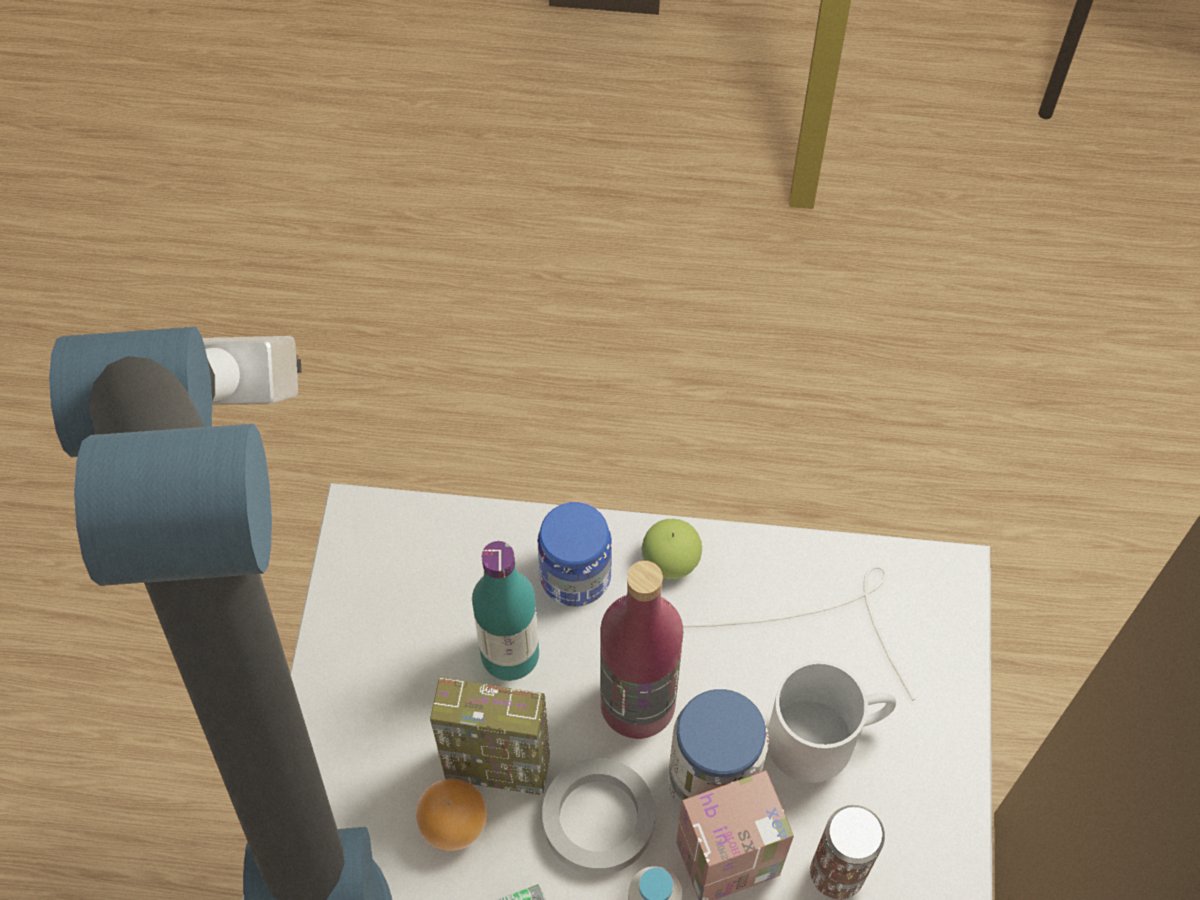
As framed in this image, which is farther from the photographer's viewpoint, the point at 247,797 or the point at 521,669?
the point at 521,669

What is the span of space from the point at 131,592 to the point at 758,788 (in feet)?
5.055

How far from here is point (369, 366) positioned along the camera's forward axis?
2956 mm

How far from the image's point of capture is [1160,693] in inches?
69.28

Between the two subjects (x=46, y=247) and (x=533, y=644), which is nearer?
(x=533, y=644)

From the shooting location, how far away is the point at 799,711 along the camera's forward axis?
1676mm

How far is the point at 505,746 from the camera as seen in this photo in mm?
1526

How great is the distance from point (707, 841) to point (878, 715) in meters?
0.254

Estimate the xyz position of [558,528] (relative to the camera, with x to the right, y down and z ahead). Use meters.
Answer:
(-0.041, 0.078, 1.664)

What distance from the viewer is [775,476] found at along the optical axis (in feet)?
9.346

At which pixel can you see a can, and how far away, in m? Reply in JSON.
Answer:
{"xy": [847, 851], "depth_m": 1.476}

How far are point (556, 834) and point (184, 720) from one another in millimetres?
1211

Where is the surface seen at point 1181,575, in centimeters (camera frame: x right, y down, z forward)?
(59.8, 12.9, 172.5)

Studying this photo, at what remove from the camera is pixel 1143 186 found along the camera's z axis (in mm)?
3147

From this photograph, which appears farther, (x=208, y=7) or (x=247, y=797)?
(x=208, y=7)

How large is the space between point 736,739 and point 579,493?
1.341 metres

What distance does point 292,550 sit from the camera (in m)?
2.782

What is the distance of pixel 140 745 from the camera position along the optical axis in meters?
2.619
